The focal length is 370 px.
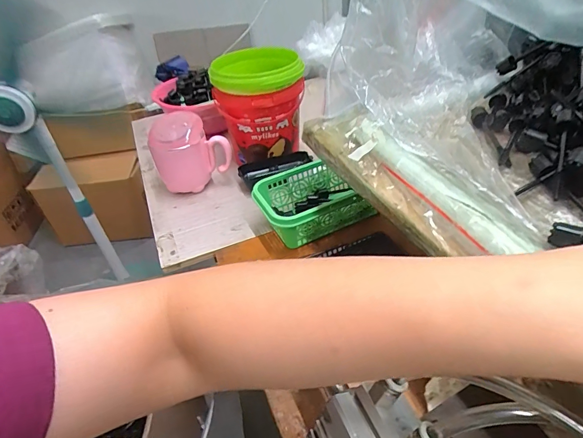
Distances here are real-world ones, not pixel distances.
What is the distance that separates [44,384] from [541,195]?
307 millimetres

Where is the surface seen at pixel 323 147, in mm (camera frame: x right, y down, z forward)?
(31, -70, 362)

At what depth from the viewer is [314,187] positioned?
49.6 centimetres

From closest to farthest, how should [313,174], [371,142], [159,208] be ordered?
[371,142] → [313,174] → [159,208]

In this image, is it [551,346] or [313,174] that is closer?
[551,346]

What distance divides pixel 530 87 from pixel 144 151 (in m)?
0.58

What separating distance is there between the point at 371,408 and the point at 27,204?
1762mm

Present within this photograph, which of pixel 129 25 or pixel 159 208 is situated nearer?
pixel 159 208

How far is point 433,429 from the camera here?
182 mm

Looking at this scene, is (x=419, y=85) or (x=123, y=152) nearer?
(x=419, y=85)

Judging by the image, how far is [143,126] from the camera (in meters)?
0.76

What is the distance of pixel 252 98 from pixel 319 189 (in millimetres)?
152

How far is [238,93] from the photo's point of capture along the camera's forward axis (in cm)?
50.7

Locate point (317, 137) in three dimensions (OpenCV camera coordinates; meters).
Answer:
(0.026, -0.083, 0.376)

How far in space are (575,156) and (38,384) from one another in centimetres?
32.7

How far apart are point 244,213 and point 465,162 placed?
1.013 ft

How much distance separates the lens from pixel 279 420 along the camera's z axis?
0.974 feet

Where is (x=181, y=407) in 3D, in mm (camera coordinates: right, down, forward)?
(-191, 327, 645)

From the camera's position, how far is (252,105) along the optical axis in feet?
1.66

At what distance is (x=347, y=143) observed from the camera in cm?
34.1

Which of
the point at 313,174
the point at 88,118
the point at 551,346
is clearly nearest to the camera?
the point at 551,346

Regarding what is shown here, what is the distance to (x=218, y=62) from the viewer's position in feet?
1.77

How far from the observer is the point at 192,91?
0.68m
